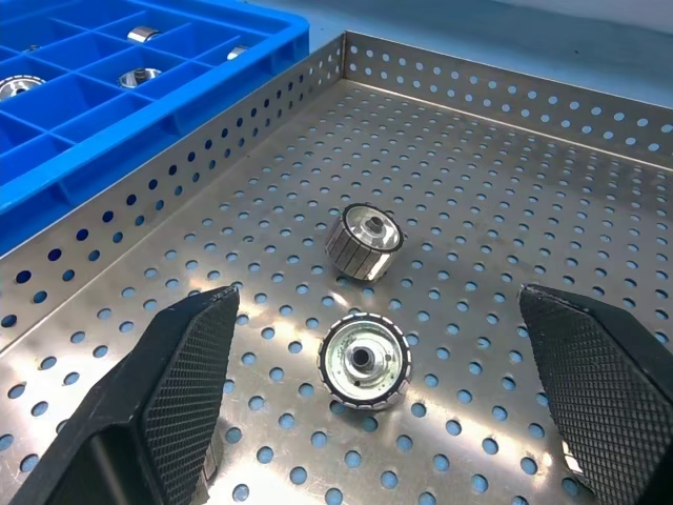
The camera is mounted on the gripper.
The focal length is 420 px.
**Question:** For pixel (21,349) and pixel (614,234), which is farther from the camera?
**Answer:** pixel (614,234)

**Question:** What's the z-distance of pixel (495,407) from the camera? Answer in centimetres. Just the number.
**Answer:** 19.1

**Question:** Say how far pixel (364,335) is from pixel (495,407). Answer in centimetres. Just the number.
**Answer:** 7.3

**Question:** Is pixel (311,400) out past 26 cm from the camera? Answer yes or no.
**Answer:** no

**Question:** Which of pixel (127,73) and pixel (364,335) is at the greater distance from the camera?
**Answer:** pixel (127,73)

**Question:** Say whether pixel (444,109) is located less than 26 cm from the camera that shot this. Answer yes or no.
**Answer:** no

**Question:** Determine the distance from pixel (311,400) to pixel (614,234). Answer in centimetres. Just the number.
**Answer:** 22.7

